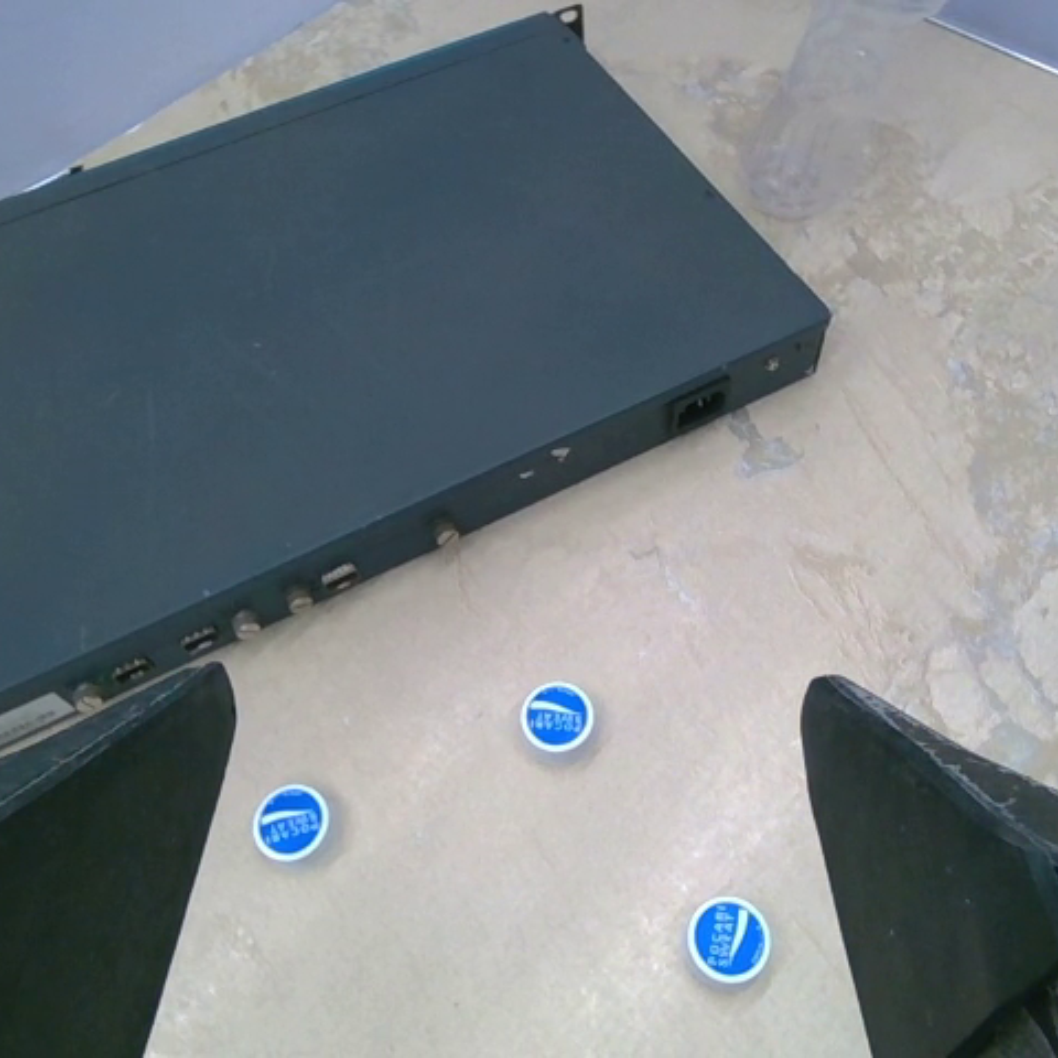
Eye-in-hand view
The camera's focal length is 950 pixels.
The true width of the blue cap located at (292,814) is 29 millimeters.
The real width of the blue-and-white cap located at (558,706) is roughly 29 millimeters.
Comparing how far the blue cap located at (292,814) and the black box located at (254,358) are from the camera, the farther is the black box.
